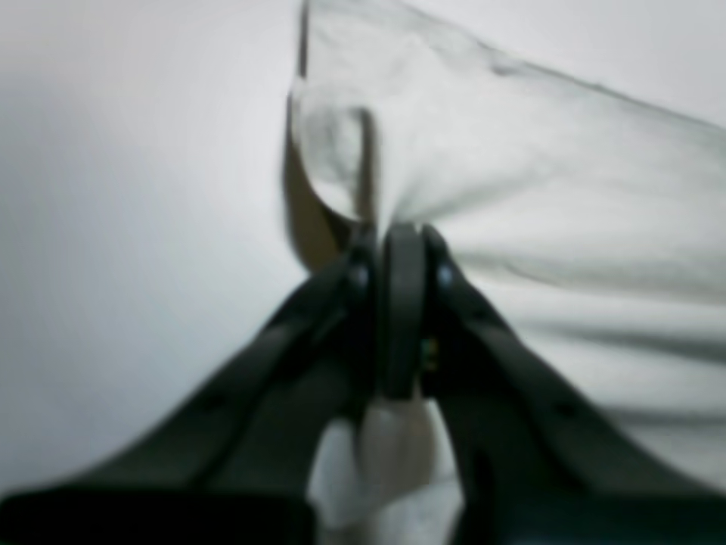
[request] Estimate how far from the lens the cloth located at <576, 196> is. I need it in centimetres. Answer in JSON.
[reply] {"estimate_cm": 15.8}
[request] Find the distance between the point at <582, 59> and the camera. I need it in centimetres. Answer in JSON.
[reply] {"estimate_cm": 17.5}
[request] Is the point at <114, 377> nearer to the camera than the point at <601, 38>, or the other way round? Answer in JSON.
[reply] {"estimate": "point at <114, 377>"}
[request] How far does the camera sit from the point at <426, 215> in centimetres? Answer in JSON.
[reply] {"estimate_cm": 13.9}
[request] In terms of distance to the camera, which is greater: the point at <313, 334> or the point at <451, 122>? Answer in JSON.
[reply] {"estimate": "point at <451, 122>"}
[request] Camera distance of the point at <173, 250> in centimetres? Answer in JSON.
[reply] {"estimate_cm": 14.3}
